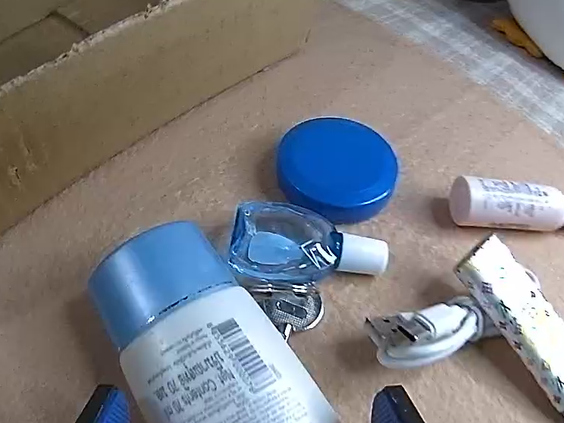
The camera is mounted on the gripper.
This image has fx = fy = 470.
Input: To slide the cardboard box at (x=20, y=27) toward the centre of the photo, which side of it should you push on, right or left?
Output: left
Input: Should a person facing the camera turn left to look at the cardboard box at (x=20, y=27)?
Output: no
